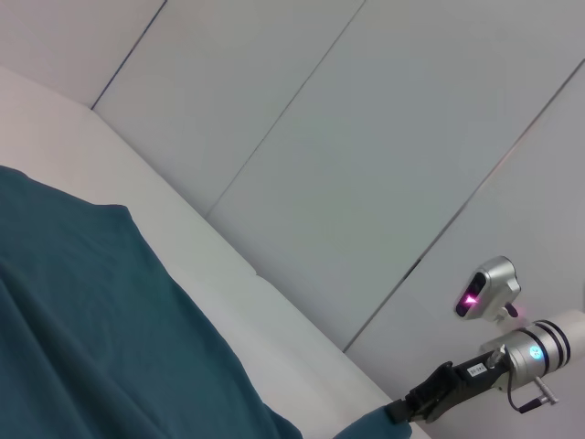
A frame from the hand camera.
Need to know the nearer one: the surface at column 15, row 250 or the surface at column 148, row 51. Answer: The surface at column 15, row 250
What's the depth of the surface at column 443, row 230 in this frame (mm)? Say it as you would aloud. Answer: Nine hundred eighteen millimetres
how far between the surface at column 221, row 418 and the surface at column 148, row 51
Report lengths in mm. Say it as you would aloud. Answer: Nine hundred six millimetres
